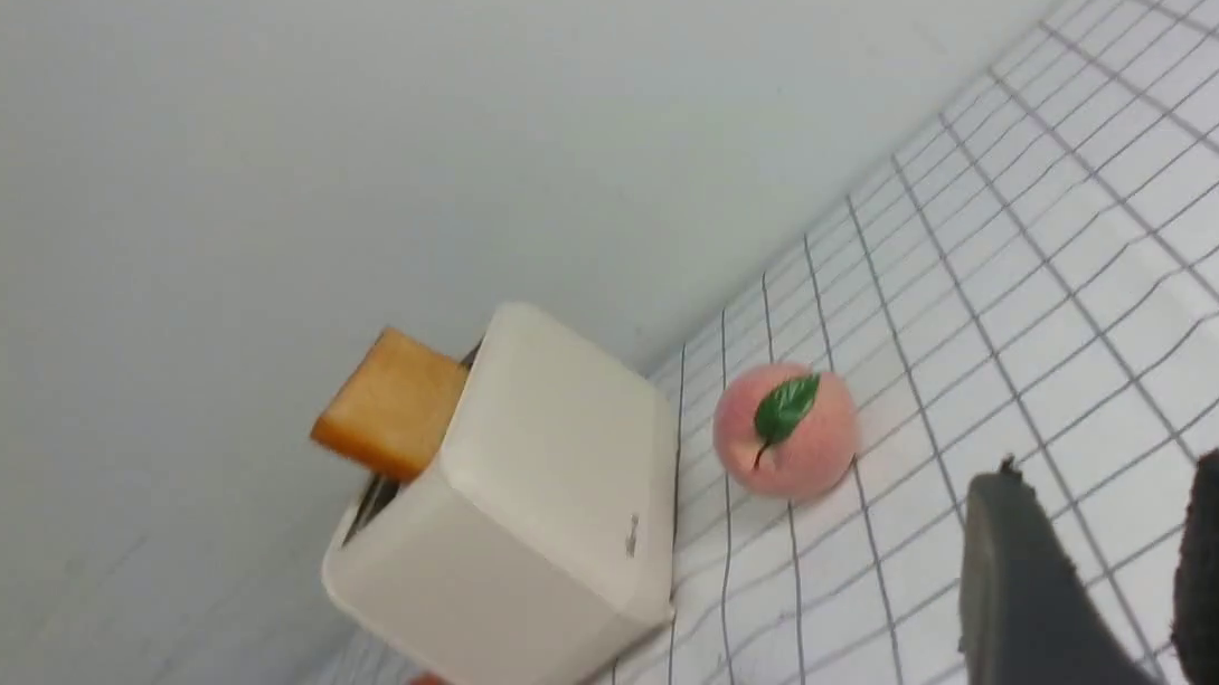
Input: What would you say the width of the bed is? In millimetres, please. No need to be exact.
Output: I can't find the bed in this picture.
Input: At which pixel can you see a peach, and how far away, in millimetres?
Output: (786,431), 490 mm
